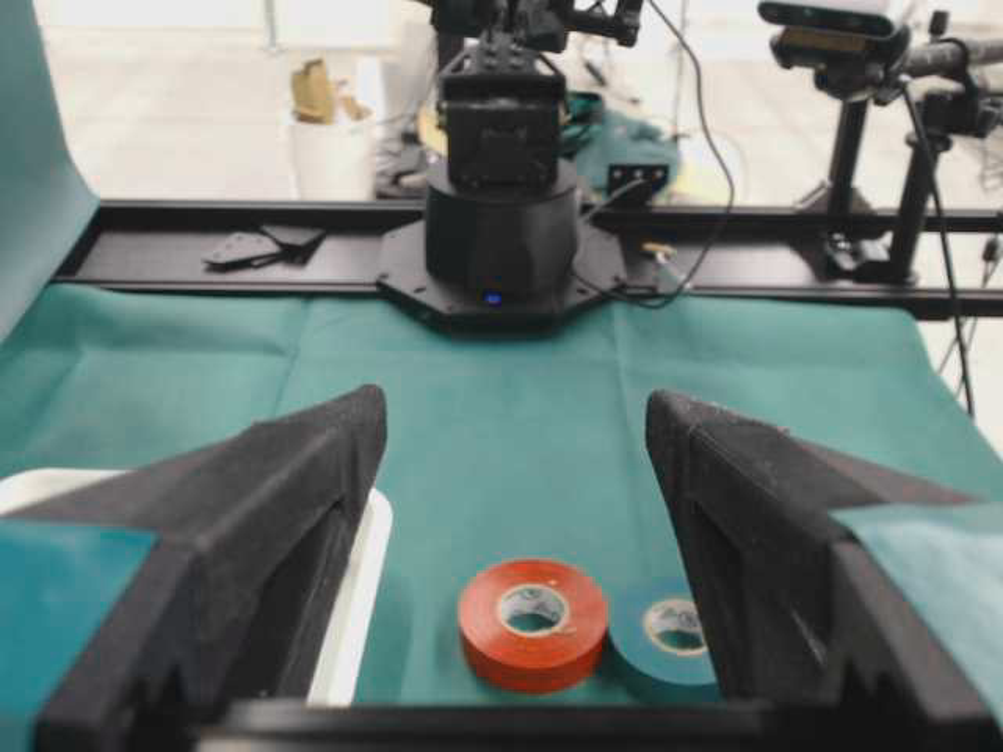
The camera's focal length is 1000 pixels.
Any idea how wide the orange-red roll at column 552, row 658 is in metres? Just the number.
0.071
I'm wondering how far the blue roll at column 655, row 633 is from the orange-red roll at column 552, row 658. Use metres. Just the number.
0.060
